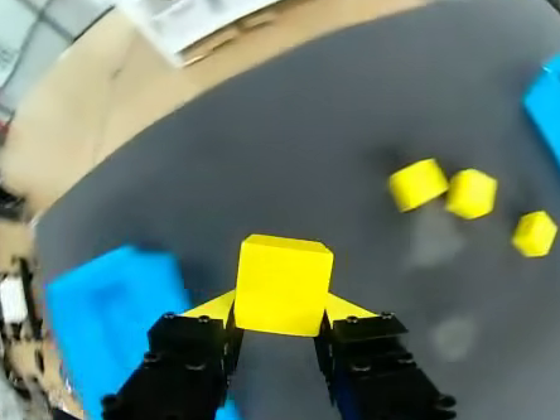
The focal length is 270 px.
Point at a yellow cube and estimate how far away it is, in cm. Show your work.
Location: (283, 273)
Edge pixels: (237, 280), (326, 291)
Span in pixels = sqrt((326 - 237)**2 + (291 - 280)**2) = 90 px
True span ~ 3.5 cm
Depth = focal length * true span / span in pixels = 270 * 3.5 / 90 = 10.5 cm
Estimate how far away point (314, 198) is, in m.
0.237
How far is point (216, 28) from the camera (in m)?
1.170
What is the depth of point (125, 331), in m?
0.253
